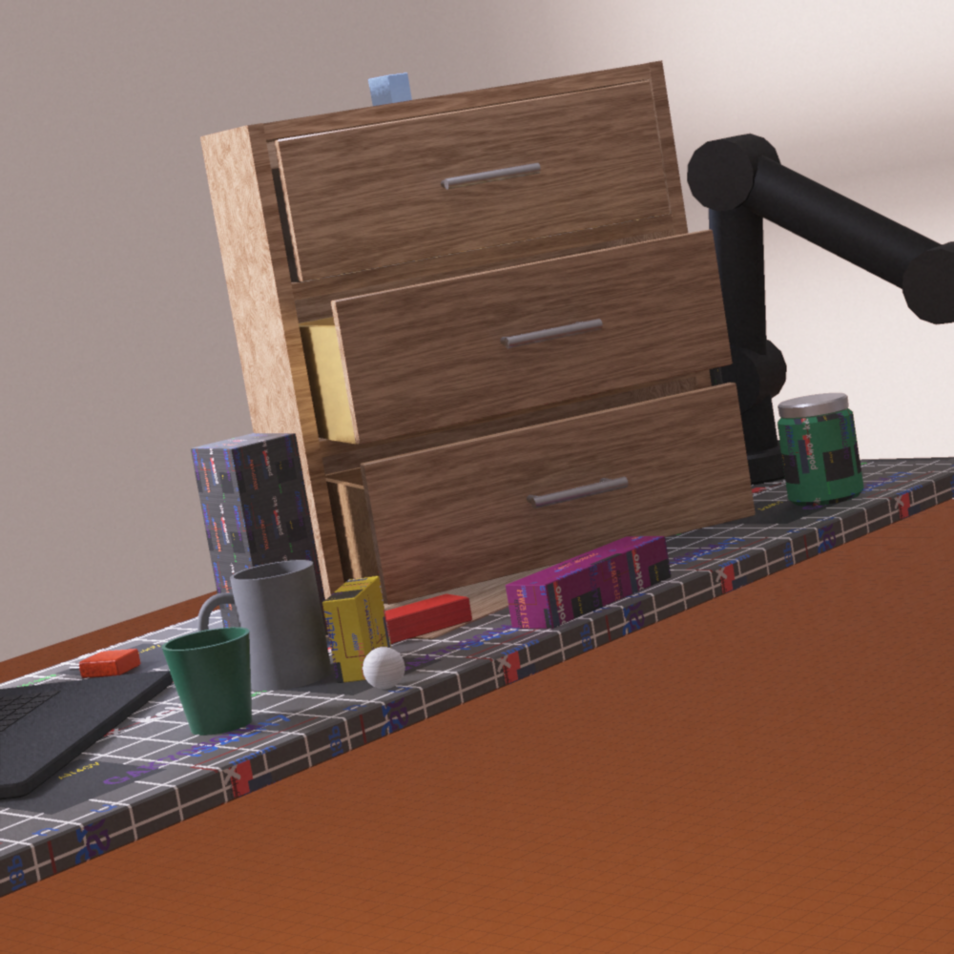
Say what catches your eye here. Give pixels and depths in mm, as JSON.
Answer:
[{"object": "jar", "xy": [819, 449], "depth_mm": 2418}, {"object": "box", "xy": [355, 626], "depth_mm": 1962}]

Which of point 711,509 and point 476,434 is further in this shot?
point 476,434

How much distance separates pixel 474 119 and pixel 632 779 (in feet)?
8.777

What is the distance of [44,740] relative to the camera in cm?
189.0

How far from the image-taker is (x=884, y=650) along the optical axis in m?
5.467

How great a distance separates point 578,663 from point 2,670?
2090mm

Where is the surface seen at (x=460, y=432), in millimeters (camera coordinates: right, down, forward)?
(-18, -49, 2488)

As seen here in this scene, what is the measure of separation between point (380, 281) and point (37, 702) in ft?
1.789

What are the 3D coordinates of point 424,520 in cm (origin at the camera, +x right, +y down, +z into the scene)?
(-5.1, 4.2, 219.4)

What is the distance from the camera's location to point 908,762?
4.544 meters

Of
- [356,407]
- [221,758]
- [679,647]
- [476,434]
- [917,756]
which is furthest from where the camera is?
[679,647]

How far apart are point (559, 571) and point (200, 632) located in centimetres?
35.9

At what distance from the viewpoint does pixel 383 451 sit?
8.056 ft

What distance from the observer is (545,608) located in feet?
6.718

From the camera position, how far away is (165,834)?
491.7 cm

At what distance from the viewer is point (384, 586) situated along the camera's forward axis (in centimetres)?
218.4

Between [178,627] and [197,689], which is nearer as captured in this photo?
[197,689]

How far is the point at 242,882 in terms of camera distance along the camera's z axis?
4484 millimetres
